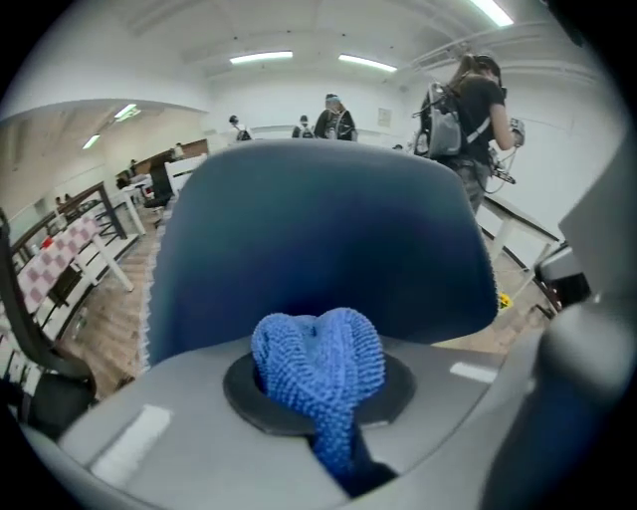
Give the depth of the spot at column 318, row 113 relative to the camera. -> 3.25 meters
From the camera, how far is the spot at column 185, row 156? -> 3.41 meters
Out of the spot at column 276, row 134 and the spot at column 347, row 133, which one is the farther away? -> the spot at column 276, row 134
depth of the spot at column 227, row 131 -> 3.30 meters
